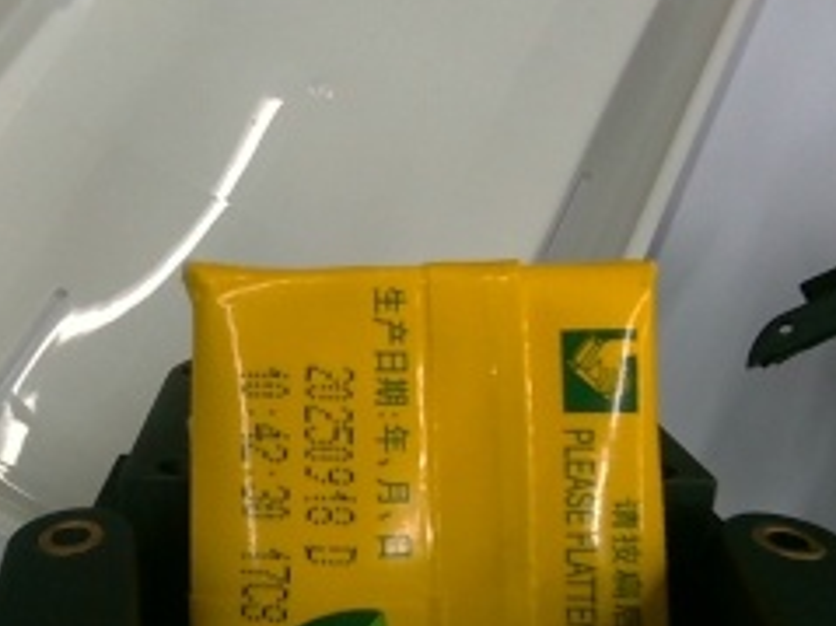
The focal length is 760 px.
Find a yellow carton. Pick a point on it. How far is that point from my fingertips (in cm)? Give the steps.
Where the fingertips would meet: pixel (379, 414), depth: about 11.4 cm
Yellow carton: pixel (431, 519), depth: about 6.9 cm
Forward = object depth - fingertip depth = 6.9 - 11.4 = -4.5 cm
Right of the fingertips: about 0.1 cm
Down from the fingertips: about 0.7 cm
Straight-line distance = sqrt(forward^2 + right^2 + down^2) = sqrt((-4.5)^2 + 0.1^2 + 0.7^2) = 4.6 cm
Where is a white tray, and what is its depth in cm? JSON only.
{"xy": [96, 110], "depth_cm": 23.9}
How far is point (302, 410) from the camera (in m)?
0.07
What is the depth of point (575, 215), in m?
0.24
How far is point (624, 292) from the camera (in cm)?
7.2
